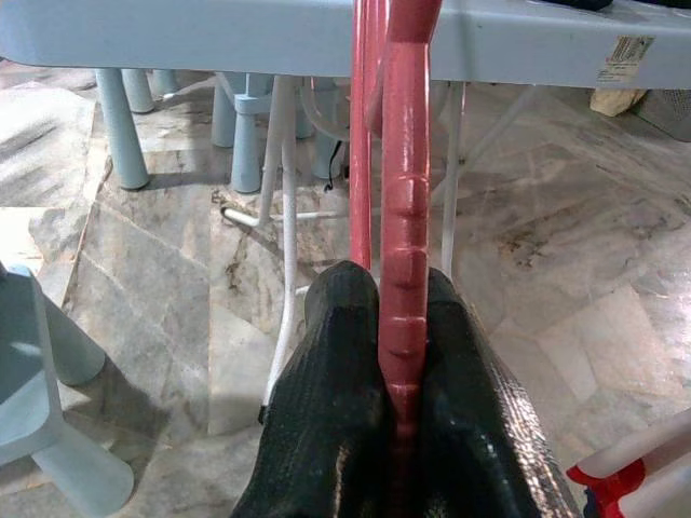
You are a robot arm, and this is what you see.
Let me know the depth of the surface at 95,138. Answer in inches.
roughly 52.4 inches
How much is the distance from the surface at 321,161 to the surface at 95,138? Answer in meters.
roughly 0.701 meters
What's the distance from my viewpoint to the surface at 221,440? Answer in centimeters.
roughly 77.5 centimeters
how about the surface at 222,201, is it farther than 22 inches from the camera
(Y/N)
Y
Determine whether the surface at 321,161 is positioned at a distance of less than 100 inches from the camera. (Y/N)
Y
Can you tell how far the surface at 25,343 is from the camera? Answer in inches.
roughly 21.4 inches
